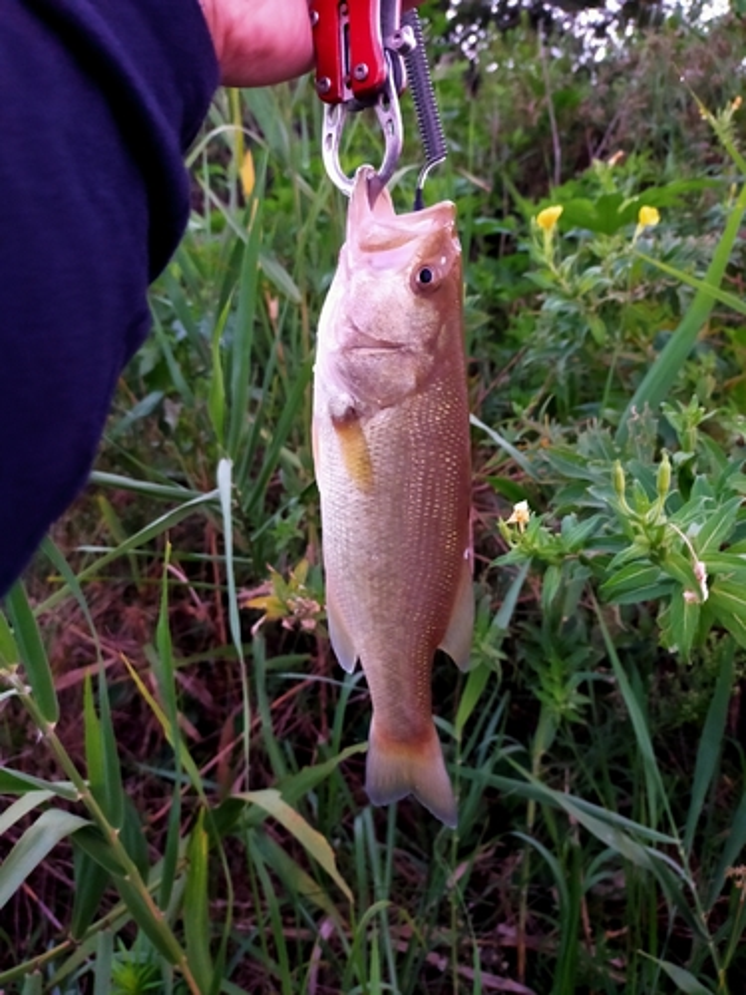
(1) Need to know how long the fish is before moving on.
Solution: about 26.5 centimetres
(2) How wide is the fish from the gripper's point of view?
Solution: about 6.3 centimetres
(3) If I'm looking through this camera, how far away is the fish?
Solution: about 61.3 centimetres
